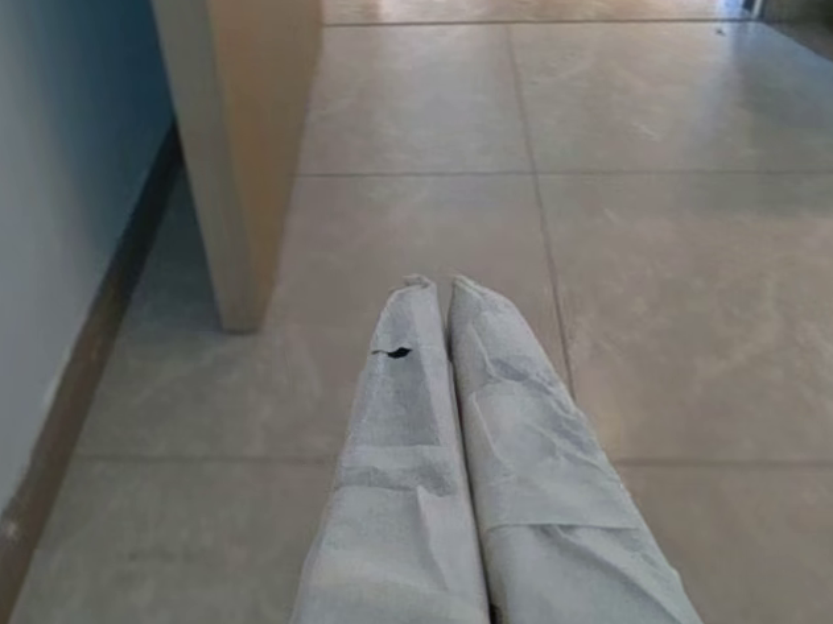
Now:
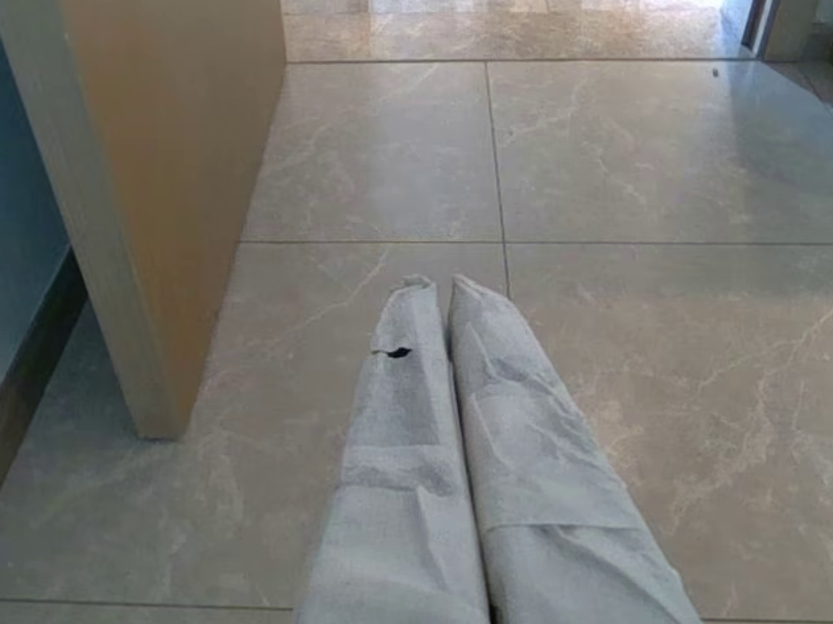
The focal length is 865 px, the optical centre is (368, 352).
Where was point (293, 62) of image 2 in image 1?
[329, 25]
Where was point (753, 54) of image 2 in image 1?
[753, 15]
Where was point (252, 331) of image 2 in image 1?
[314, 246]
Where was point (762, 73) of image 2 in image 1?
[762, 31]
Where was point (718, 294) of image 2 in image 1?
[728, 213]
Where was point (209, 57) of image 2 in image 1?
[276, 0]
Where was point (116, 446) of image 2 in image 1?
[202, 338]
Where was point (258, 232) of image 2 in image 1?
[310, 167]
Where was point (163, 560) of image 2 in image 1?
[253, 424]
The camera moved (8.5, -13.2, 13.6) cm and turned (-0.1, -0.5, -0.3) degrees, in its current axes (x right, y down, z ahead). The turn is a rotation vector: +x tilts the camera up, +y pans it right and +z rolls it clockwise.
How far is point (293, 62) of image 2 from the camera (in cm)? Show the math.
Same point in image 1: (329, 25)
Lens distortion: small
Corrected for the turn = (329, 25) rotated by (0.1, 0.5, 0.3) degrees = (338, 23)
Parallax in x = 338 - 293 = 45 px
Pixels from centre = 338 - 368 = -30 px
Depth = (focal length · move right - pixels from centre · move ahead) / parallax = (865 · 8.5 - (-30) · 13.6) / 45 = (7352.5 - (-408)) / 45 = 7760.5 / 45 = 172.5 cm
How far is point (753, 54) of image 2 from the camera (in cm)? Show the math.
Same point in image 1: (753, 15)
Lens distortion: small
Corrected for the turn = (753, 15) rotated by (0.1, 0.5, 0.3) degrees = (764, 14)
Parallax in y = 14 - 54 = -40 px
Pixels from centre = 14 - 352 = -338 px
Depth = (focal length · move down - pixels from centre · move ahead) / parallax = (865 · (-13.2) - (-338) · 13.6) / (-40) = (-11418 - (-4596.8)) / (-40) = -6821.2 / (-40) = 170.5 cm
